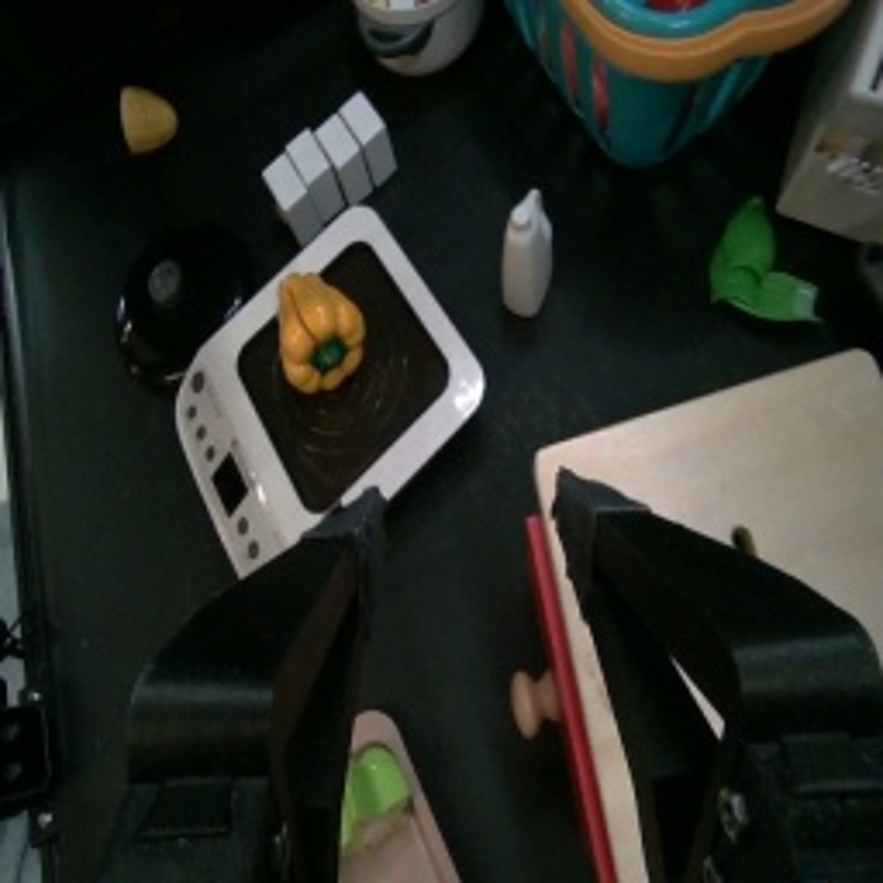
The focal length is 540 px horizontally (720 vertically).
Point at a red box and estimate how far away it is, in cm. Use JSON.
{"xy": [570, 708], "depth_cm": 22.7}
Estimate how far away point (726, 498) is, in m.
0.23
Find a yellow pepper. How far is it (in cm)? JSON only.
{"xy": [319, 329], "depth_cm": 31.7}
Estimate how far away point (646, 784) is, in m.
0.10
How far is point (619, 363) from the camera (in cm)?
36.2
